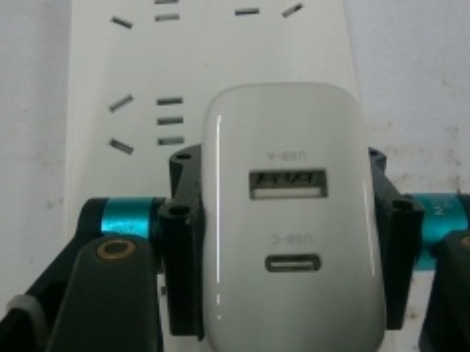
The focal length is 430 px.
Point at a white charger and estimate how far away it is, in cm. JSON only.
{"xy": [293, 269], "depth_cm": 8.7}
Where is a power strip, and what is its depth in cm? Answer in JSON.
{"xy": [190, 30], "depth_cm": 13.3}
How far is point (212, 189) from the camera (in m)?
0.09
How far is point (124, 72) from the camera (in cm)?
12.9
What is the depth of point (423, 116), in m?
0.16
